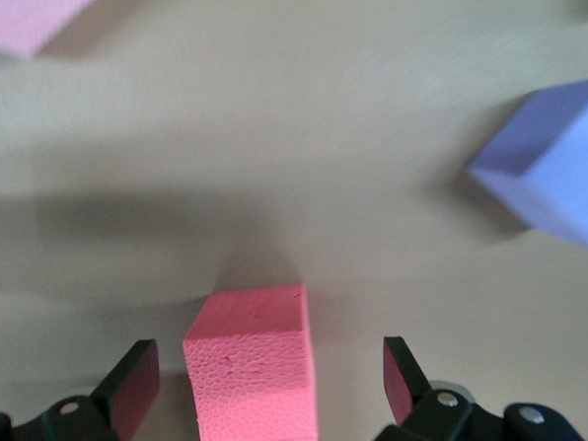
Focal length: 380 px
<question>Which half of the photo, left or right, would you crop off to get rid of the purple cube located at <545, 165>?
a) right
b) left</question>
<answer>a</answer>
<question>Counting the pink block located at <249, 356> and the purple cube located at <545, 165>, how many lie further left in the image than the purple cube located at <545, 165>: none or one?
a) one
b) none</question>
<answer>a</answer>
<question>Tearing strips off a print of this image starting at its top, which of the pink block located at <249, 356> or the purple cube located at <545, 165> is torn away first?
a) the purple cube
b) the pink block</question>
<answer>a</answer>
